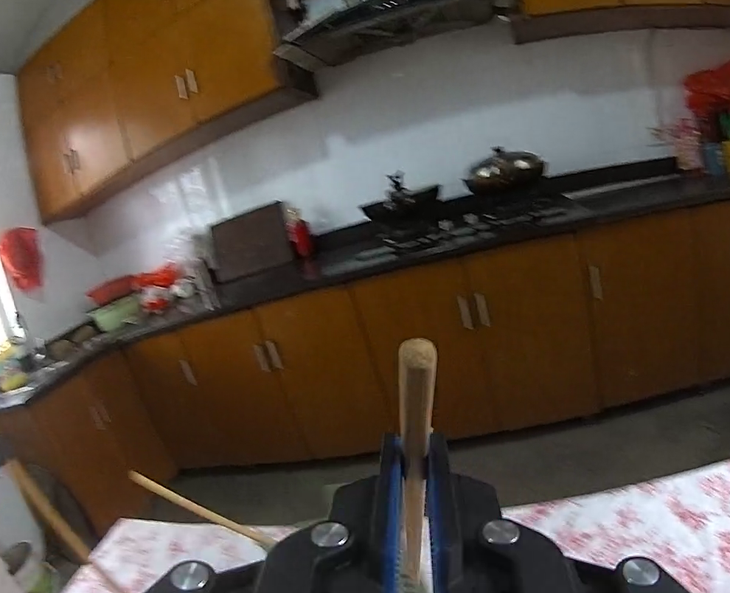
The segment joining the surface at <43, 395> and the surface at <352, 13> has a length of 1.8 meters.
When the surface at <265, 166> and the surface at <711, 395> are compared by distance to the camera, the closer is the surface at <711, 395>.
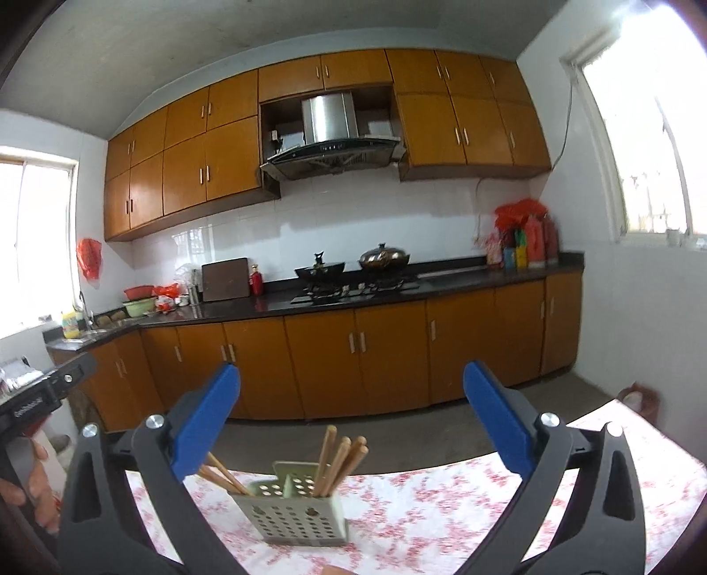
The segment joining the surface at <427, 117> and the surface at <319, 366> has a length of 1.7 meters.
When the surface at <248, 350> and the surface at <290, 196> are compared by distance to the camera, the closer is the surface at <248, 350>.
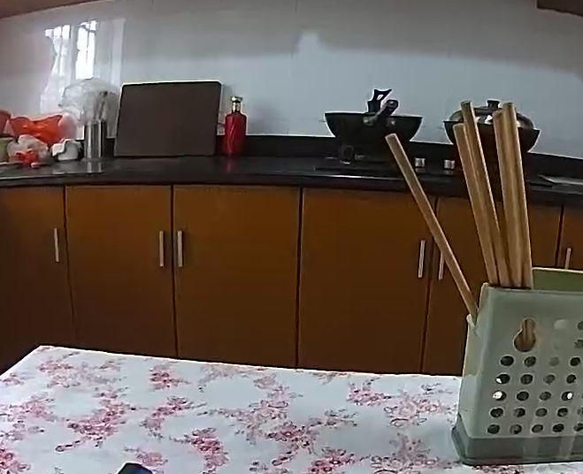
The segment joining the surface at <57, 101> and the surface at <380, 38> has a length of 1.4 meters.
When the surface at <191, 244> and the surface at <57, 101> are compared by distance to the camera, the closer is the surface at <191, 244>.
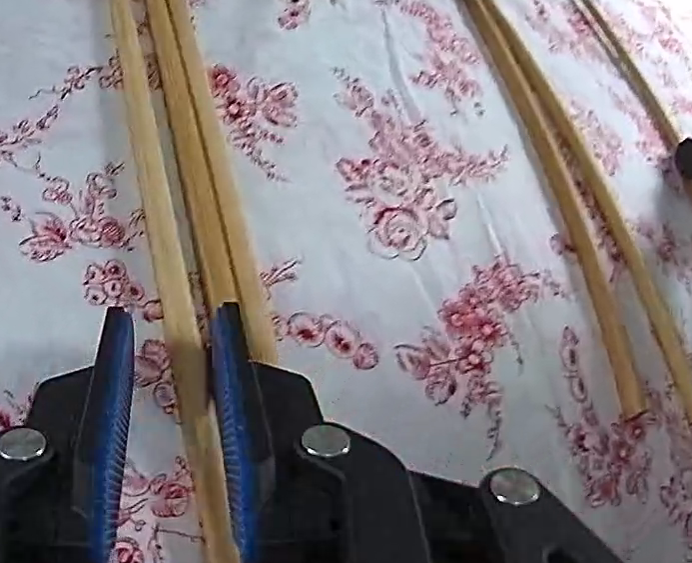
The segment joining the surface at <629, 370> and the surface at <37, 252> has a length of 0.2 meters.
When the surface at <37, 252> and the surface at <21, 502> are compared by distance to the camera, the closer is the surface at <21, 502>.
